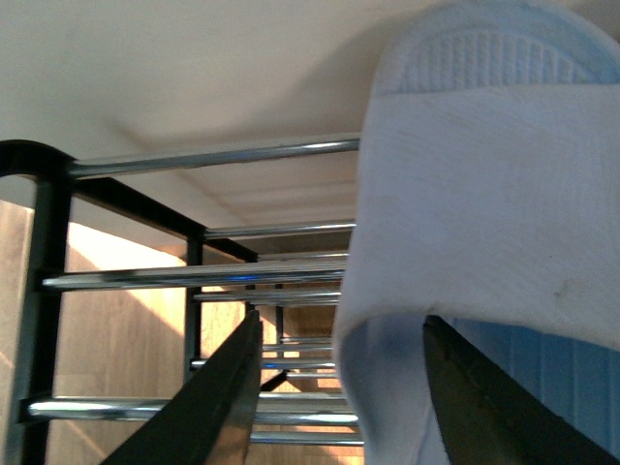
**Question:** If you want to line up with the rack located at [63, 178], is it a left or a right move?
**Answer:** It's left for the rack located at [63, 178].

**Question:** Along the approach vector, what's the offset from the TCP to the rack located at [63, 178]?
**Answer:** Approximately 110 mm.

